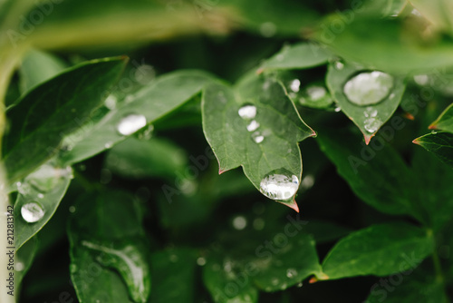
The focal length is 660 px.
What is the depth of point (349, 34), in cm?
11.6
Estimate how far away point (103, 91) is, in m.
0.109
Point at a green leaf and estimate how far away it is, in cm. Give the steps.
Pixel: (139, 109)
Endpoints: (62, 160), (205, 73)
Span in the image = √((205 - 62)² + (160 - 73)²) = 167 px
True span ≈ 2.9 cm
Depth = focal length × true span / span in the image = 660 × 2.9 / 167 = 11.5 cm
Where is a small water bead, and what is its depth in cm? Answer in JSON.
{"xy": [368, 88], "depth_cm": 10.7}
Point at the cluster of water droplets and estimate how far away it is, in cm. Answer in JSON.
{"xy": [252, 122], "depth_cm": 10.7}
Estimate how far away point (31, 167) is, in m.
0.108
